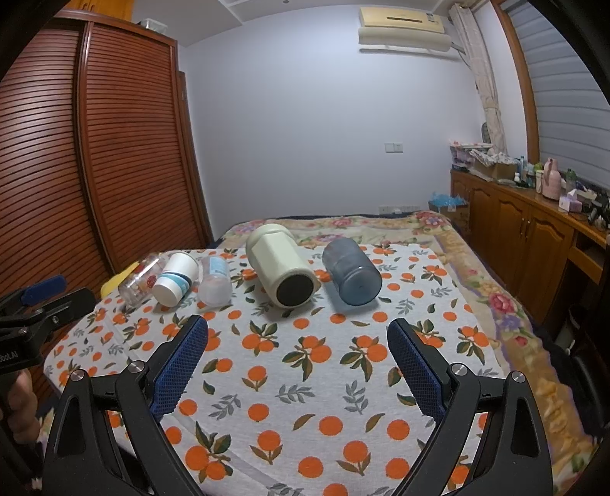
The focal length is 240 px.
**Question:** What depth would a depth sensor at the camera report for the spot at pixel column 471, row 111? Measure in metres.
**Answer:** The estimated depth of the spot at pixel column 471, row 111 from the camera is 1.65 m.

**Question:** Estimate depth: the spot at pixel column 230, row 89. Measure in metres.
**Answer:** Seen from the camera, the spot at pixel column 230, row 89 lies at a depth of 1.91 m.

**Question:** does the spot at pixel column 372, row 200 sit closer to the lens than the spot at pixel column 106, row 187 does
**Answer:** No

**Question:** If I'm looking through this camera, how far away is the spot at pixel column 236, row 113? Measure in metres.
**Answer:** The spot at pixel column 236, row 113 has a depth from the camera of 2.01 m.

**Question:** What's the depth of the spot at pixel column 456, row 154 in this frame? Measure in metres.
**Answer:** The depth of the spot at pixel column 456, row 154 is 1.79 m.

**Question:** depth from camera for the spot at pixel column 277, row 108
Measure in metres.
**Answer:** The camera sees the spot at pixel column 277, row 108 at a depth of 1.97 m.

